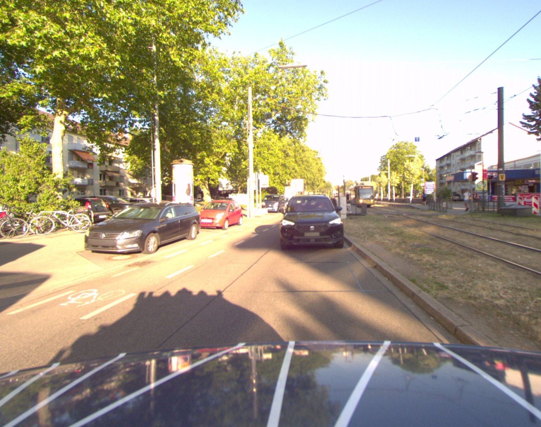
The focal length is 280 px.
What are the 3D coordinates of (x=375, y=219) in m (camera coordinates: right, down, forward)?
(6.56, 0.39, 17.03)

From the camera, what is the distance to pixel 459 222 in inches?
592

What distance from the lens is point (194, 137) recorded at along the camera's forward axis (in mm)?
24373

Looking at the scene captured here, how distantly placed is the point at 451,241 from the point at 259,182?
64.4ft

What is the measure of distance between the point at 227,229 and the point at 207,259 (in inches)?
250

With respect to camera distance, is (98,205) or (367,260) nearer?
(367,260)

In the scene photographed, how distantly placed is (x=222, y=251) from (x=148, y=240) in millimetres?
2243

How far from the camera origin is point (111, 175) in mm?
53570

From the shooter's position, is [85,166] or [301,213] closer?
[301,213]

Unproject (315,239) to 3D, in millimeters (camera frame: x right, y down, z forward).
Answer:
(1235, 702, 7594)

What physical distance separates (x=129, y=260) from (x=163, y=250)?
149cm

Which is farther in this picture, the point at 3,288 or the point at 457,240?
the point at 457,240

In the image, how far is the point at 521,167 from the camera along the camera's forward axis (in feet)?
168

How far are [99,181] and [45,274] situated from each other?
53.0 meters

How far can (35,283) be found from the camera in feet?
20.7

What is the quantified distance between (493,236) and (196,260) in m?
10.5

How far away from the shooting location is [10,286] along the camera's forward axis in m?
6.04

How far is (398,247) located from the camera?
7938 millimetres

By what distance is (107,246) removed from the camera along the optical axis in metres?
7.76

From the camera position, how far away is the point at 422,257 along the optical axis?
6718mm

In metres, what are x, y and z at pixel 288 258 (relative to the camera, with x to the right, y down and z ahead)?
(0.52, 1.23, 7.80)

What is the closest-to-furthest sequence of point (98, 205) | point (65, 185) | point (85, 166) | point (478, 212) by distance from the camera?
point (65, 185), point (98, 205), point (478, 212), point (85, 166)

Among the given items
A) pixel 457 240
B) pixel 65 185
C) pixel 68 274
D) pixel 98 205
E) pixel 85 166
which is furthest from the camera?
pixel 85 166
